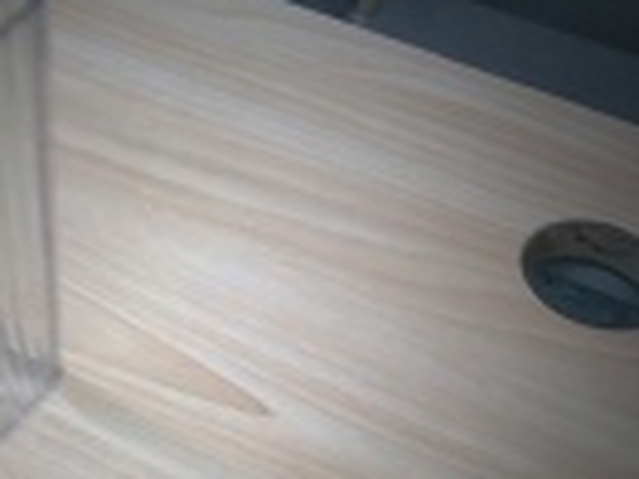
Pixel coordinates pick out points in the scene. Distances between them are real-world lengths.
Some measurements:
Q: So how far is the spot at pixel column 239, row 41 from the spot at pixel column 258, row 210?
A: 10.0 cm
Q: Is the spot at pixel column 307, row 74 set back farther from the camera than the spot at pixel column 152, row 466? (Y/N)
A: Y
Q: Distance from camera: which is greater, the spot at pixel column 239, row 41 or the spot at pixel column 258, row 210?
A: the spot at pixel column 239, row 41
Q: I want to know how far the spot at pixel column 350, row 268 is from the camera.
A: 32.8 cm
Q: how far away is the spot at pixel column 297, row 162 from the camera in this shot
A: 36.4 cm
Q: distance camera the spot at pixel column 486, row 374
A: 30.0 cm
